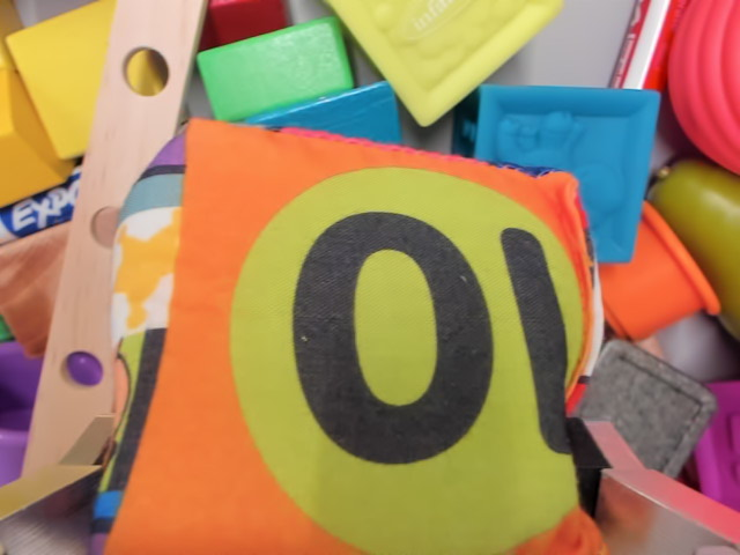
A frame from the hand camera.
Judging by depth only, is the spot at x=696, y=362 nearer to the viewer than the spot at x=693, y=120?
no
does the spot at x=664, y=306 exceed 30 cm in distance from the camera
no
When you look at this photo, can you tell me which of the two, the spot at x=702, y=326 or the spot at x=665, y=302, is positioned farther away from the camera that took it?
the spot at x=702, y=326
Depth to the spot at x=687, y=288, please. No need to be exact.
around 21 cm
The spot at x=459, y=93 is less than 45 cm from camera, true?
yes
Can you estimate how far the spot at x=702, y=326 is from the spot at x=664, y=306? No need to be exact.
around 6 cm
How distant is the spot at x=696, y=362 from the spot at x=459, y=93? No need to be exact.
around 17 cm
